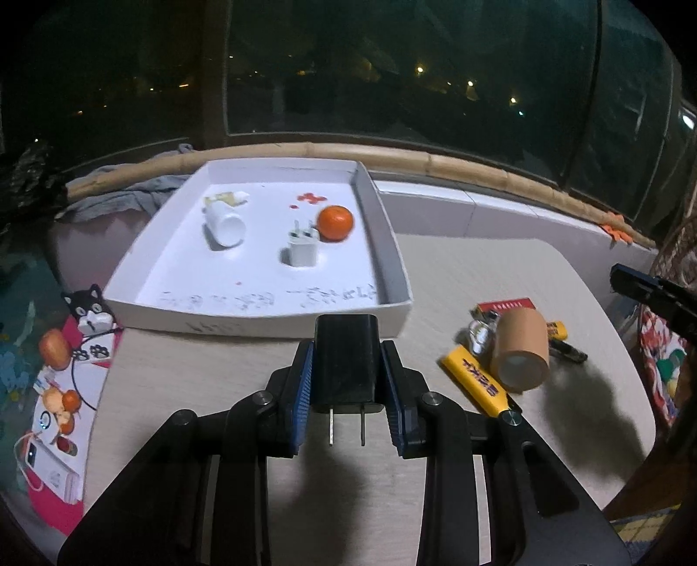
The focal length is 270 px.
The black charger at column 347, row 361 sits 0.105 metres from the camera.
In this image, the depth of the spot at column 395, row 396 is roughly 0.082 metres.
The distance between the lens and the spot at column 316, row 99 is 0.399 metres.
